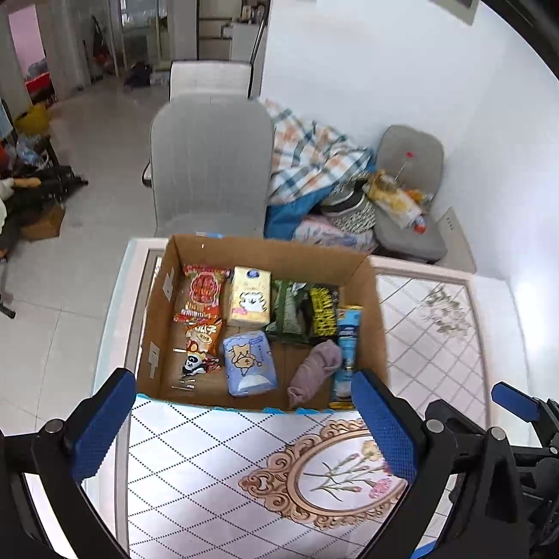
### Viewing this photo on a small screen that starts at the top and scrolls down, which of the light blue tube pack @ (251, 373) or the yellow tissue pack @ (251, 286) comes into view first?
the yellow tissue pack

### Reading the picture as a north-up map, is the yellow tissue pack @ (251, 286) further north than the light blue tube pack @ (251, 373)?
yes

